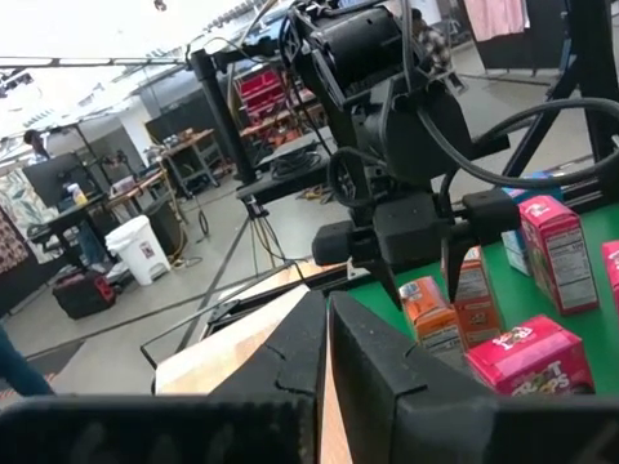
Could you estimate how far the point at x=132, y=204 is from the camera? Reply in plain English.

It's 4.78 m away.

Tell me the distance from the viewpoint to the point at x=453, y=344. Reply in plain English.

It's 0.40 m away.

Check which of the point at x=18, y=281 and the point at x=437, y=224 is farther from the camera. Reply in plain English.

The farther one is the point at x=18, y=281.

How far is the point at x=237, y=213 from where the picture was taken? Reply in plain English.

It's roughly 4.94 m from the lens.

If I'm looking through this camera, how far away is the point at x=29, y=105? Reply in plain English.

4.93 m or so.

